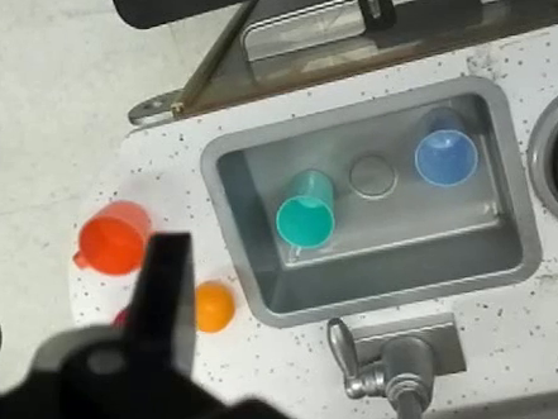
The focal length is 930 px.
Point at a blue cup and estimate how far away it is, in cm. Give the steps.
Location: (447, 151)
Endpoints: (420, 139), (478, 160)
Apparent size = sqrt((478 - 420)^2 + (160 - 139)^2) = 62 px
Physical size: about 4.9 cm
Depth = focal length * physical size / apparent size = 930 * 4.9 / 62 = 73.5 cm
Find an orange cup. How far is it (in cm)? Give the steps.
Location: (115, 233)
Endpoints: (104, 274), (123, 201)
Apparent size = sqrt((123 - 104)^2 + (274 - 201)^2) = 75 px
Physical size: about 6.3 cm
Depth = focal length * physical size / apparent size = 930 * 6.3 / 75 = 78.1 cm
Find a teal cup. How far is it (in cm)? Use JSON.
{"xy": [306, 220], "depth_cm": 79.1}
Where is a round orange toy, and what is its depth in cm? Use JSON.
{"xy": [217, 303], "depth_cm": 80.5}
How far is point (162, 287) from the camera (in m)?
0.134
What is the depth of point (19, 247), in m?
1.478
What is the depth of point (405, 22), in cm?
82.9
